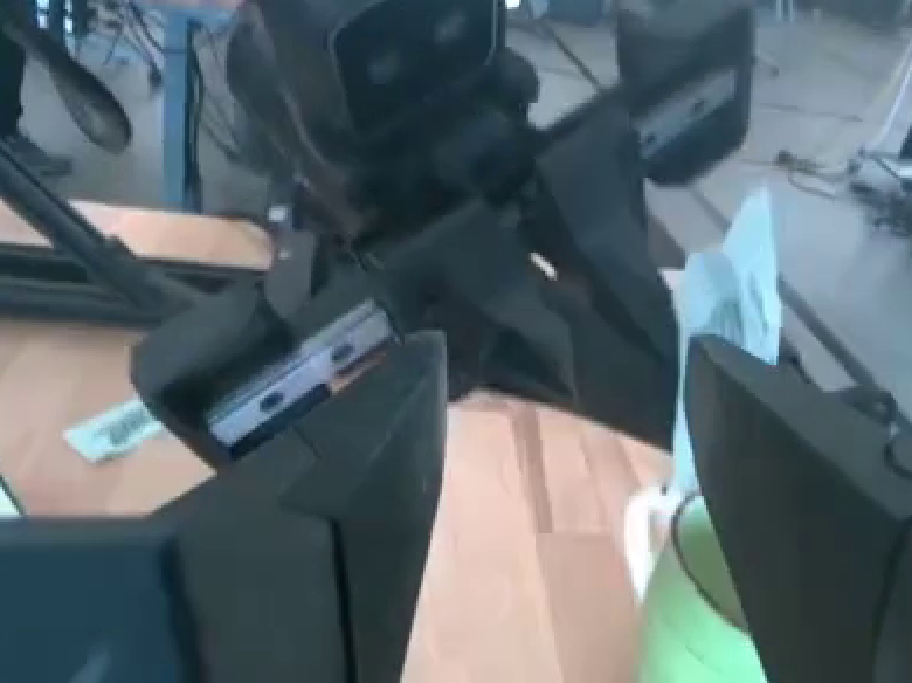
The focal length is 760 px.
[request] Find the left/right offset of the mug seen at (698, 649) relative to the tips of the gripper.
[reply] Right 71 millimeters
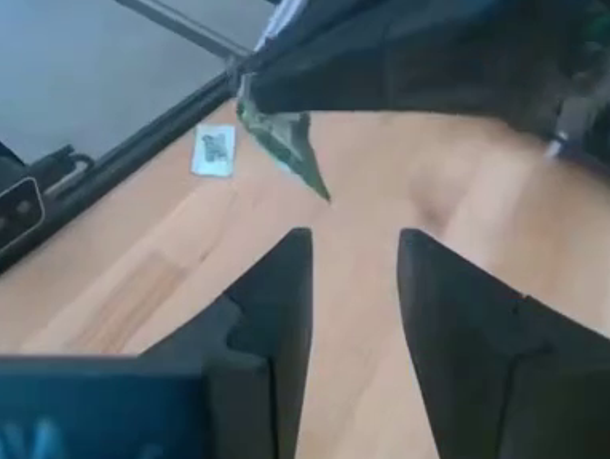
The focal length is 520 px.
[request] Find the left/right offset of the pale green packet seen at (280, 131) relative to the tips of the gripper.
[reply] Left 17 millimeters
